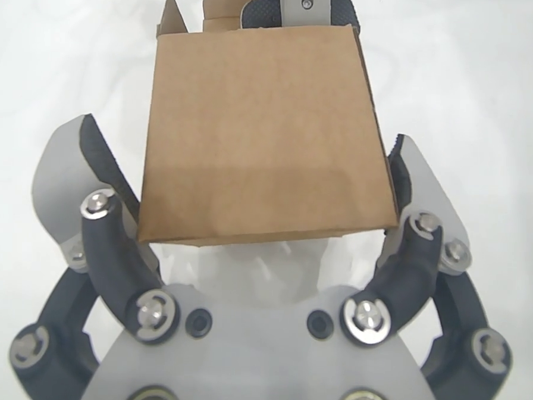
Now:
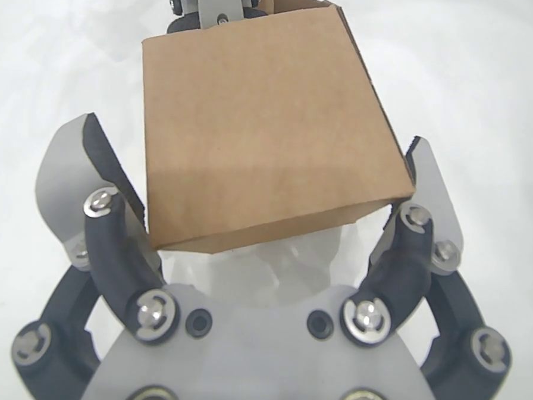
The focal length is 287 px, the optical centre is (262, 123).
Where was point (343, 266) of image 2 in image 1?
hidden
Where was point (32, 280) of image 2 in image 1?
[13, 302]
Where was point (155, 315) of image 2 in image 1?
on the gripper
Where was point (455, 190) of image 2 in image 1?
hidden
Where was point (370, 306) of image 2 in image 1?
on the gripper
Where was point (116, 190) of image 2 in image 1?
on the gripper
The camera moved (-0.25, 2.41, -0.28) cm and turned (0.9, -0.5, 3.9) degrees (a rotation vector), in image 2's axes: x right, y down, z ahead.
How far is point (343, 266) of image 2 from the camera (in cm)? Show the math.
In image 1: hidden, so can't triangulate
Estimated depth ≈ 14.6 cm
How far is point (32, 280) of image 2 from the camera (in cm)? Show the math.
In image 1: (13, 302)
Lens distortion: too large to triangulate
Estimated depth ≈ 15.0 cm
